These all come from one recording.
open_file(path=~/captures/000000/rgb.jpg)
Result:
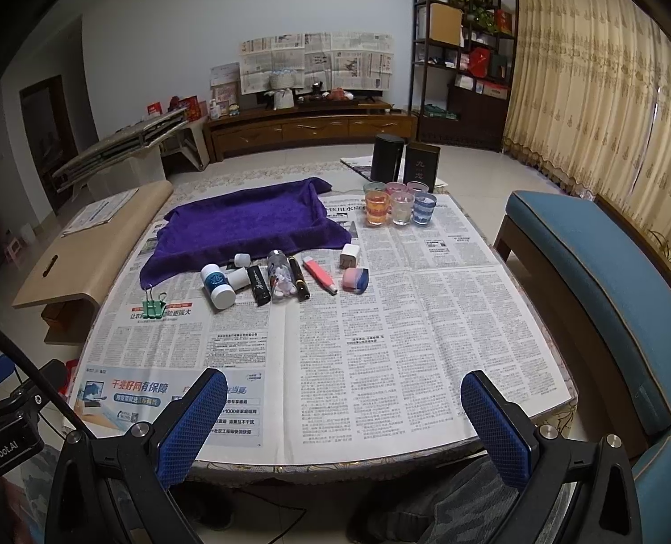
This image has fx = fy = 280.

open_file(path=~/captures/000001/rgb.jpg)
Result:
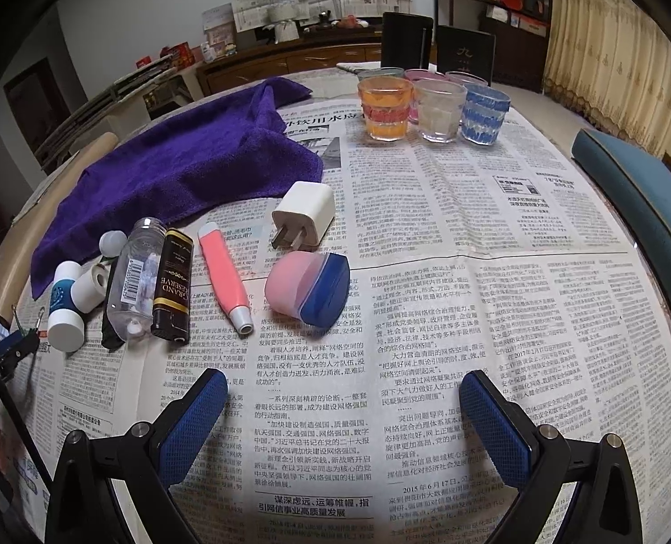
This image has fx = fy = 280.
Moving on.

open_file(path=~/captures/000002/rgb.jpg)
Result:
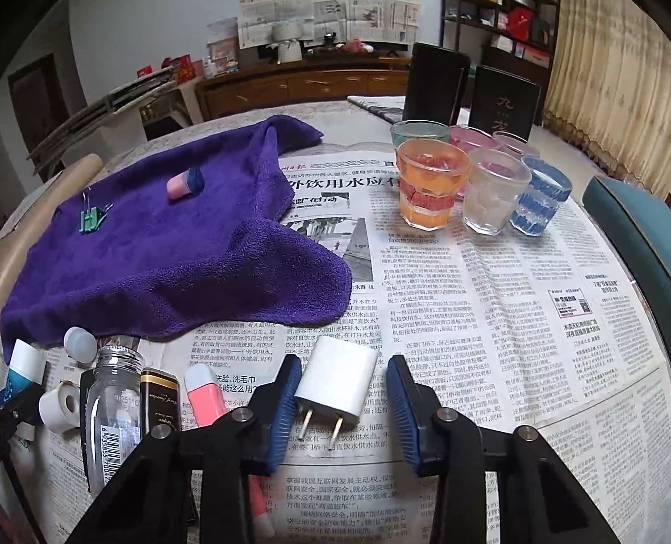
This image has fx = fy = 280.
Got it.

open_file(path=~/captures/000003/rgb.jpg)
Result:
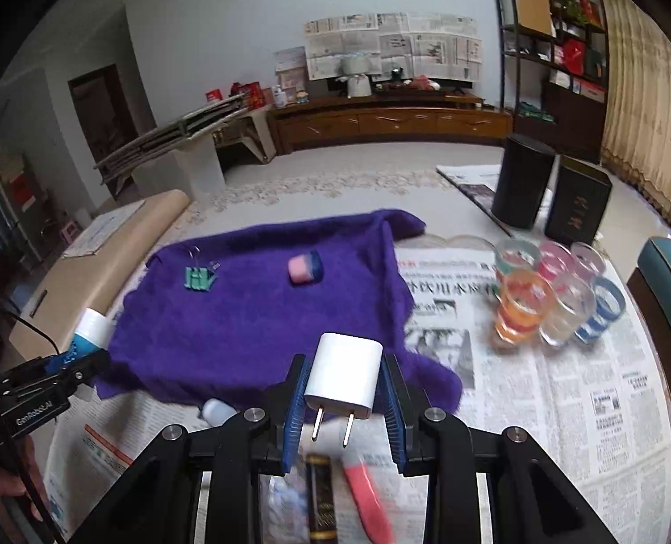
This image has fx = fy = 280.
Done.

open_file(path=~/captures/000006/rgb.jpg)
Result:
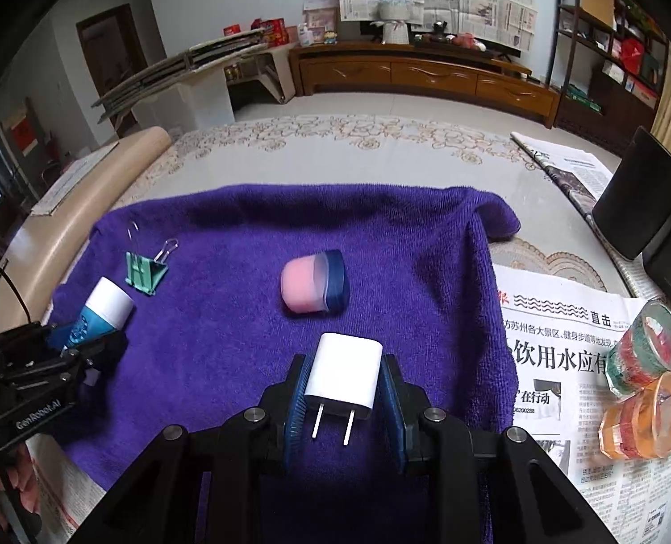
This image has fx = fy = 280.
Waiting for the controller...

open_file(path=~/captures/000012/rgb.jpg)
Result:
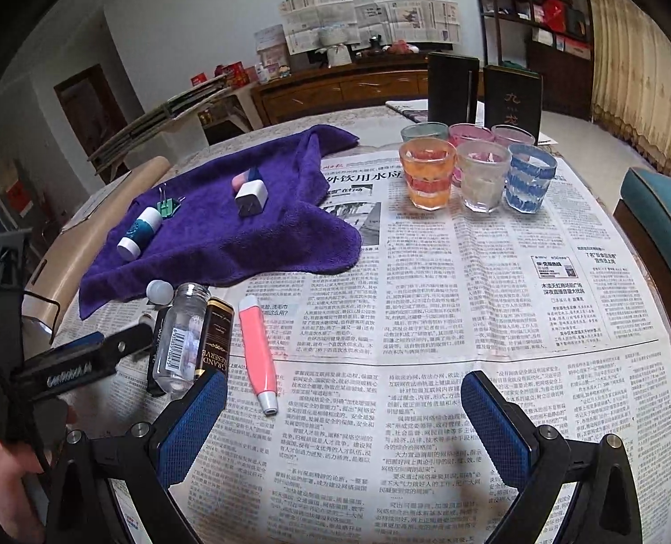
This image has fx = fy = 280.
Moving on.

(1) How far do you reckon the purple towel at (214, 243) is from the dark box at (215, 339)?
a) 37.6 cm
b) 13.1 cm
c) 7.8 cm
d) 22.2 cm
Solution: c
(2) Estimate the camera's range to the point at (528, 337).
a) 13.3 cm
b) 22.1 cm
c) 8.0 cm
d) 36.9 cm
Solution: a
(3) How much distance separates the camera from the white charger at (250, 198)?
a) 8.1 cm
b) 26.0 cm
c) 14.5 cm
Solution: b
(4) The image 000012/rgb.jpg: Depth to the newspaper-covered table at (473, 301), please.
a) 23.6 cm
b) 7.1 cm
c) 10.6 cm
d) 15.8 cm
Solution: d
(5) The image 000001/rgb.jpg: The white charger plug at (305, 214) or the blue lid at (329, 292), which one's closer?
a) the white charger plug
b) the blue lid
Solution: b
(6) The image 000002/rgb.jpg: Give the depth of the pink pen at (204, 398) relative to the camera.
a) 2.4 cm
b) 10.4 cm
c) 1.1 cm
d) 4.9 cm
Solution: b
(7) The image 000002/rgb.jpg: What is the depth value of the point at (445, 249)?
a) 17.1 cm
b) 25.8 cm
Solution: a
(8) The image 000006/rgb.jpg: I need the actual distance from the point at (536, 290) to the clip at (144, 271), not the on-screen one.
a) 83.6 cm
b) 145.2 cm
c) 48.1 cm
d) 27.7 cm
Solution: d
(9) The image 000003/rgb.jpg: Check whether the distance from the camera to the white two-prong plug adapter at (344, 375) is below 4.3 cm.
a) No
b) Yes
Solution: a
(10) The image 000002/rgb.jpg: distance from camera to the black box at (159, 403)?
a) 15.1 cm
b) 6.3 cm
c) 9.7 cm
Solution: c
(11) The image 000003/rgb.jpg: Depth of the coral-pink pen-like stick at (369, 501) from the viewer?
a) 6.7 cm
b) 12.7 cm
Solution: b
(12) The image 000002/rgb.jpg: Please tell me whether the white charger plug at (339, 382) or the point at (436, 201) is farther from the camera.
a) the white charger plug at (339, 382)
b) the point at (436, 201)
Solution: b
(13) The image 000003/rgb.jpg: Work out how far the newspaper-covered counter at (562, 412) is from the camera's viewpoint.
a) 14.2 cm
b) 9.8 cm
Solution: a
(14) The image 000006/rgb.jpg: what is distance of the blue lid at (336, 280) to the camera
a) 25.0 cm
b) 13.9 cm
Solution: b
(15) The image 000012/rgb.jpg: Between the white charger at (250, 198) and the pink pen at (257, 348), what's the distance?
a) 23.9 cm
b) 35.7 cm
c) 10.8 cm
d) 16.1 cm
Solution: d
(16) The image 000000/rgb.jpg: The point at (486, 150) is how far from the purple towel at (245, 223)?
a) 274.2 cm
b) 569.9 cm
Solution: a
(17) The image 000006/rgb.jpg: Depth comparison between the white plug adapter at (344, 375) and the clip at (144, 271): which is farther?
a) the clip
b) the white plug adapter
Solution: a
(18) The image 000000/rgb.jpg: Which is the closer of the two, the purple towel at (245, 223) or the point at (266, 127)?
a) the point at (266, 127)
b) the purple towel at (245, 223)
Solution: b
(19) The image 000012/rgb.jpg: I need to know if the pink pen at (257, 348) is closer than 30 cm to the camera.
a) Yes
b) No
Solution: a
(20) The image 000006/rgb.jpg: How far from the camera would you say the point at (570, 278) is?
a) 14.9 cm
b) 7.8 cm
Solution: a
